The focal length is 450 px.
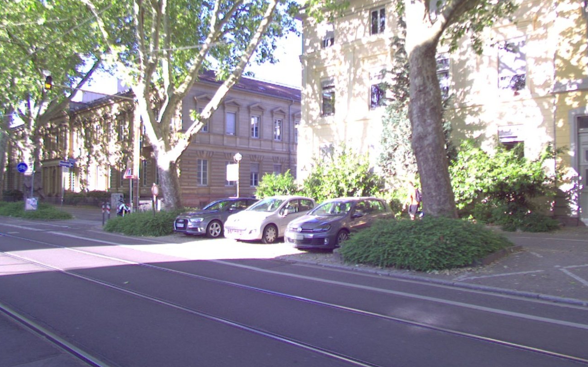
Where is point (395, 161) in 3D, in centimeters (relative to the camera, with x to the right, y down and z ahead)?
(434, -89, 1932)

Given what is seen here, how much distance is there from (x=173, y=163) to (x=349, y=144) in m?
10.9

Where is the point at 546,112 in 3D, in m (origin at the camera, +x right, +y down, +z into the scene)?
(10.63, -2.89, 18.90)

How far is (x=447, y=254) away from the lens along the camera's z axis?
31.6ft

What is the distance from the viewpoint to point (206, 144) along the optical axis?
3762 centimetres

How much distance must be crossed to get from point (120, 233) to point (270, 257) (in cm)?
857

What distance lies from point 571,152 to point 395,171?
684 cm

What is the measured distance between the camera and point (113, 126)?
45059 millimetres

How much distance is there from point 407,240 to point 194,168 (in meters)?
28.6

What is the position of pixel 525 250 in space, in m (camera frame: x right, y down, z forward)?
(5.96, 1.69, 11.63)

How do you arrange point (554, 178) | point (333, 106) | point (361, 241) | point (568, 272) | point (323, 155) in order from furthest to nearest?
1. point (333, 106)
2. point (323, 155)
3. point (554, 178)
4. point (361, 241)
5. point (568, 272)

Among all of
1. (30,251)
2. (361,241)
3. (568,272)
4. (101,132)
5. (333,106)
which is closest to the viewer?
(568,272)

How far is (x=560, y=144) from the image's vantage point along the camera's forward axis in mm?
17963

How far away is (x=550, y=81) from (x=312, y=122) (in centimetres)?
1304

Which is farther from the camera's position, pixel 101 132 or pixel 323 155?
pixel 101 132

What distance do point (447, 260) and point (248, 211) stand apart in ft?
24.2

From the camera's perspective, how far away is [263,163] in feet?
136

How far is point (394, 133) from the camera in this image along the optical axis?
61.8 feet

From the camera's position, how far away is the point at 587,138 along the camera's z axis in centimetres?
1760

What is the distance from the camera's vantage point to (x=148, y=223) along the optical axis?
17169 mm

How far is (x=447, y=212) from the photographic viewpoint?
10955 mm

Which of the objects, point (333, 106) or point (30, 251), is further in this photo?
point (333, 106)
